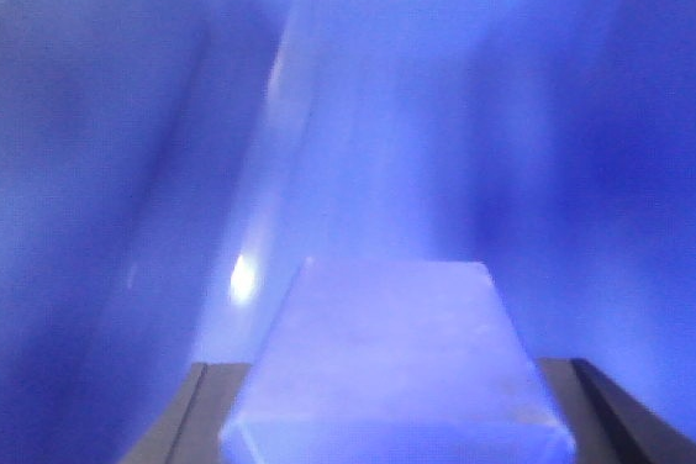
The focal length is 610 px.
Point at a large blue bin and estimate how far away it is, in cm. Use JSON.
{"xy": [563, 124], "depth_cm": 43.8}
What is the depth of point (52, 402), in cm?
30.4
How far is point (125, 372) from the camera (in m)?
0.325
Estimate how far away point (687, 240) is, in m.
0.315
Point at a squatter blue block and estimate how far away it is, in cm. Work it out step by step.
Location: (393, 426)
Opposite edges: (235, 406), (552, 406)
Span in pixels = 552 - 235 = 317 px
True span ≈ 3.8 cm
Distance from the camera = focal length * true span / span in pixels = 610 * 3.8 / 317 = 7.3 cm
